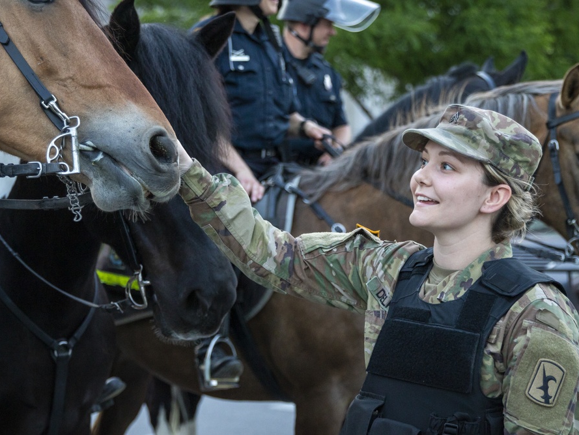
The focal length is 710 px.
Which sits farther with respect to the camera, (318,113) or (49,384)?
(318,113)

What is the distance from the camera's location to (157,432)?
5329 mm

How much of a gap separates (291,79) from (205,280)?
81.0 inches

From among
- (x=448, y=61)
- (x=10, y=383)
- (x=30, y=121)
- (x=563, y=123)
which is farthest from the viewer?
(x=448, y=61)

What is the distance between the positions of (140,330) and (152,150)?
2257mm

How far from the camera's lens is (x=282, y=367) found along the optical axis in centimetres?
377

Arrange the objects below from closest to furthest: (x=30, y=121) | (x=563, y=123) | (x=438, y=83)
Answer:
(x=30, y=121) → (x=563, y=123) → (x=438, y=83)

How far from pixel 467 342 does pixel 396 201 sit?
6.94ft

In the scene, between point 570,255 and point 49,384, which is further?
point 570,255

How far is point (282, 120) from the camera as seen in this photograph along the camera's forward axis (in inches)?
170

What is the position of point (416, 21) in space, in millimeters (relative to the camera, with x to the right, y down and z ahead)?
(1657, -2558, 9250)

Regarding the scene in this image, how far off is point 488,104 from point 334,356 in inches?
61.1

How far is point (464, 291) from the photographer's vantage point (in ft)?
6.05

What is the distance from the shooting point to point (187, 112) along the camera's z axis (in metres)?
2.80

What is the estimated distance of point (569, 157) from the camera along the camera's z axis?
12.0 ft

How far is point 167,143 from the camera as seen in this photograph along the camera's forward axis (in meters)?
1.96

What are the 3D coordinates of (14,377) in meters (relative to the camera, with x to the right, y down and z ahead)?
(-1.03, 0.60, 2.66)

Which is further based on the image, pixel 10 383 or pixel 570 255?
pixel 570 255

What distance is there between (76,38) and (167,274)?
1.06m

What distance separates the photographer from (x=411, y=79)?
10.6m

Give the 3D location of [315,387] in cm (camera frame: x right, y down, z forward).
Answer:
(13, 88, 367)

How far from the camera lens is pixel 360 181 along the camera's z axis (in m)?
3.96

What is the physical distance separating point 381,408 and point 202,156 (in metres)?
1.34
